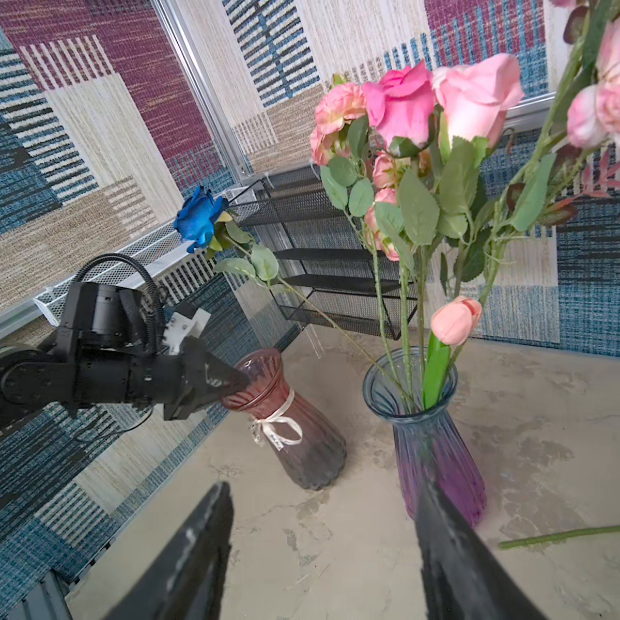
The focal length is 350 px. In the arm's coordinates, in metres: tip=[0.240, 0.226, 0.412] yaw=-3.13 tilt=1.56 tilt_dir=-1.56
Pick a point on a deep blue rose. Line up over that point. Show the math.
Deep blue rose: at (201, 217)
Where the gripper would land: below the image
Offset right in the image ≈ -0.122 m
Offset up in the image ≈ 0.318 m
Image right, in the arm's axes = (cos(yaw), sin(yaw)) = (cos(-3.13), sin(-3.13)) = (-1.000, -0.012)
Image up, in the arm's axes = (-sin(yaw), cos(yaw)) = (0.012, -1.000)
Move = offset right × image right + offset up × image up = -0.122 × (-1.000, -0.012) + 0.318 × (0.012, -1.000) = (0.126, -0.317) m
Target = tip + move = (0.240, 0.226) + (0.126, -0.317) = (0.366, -0.091) m
Length of the move = √(0.126² + (-0.317)²) = 0.341 m
Already lined up (within 0.02 m)? 0.341 ≥ 0.02, so no
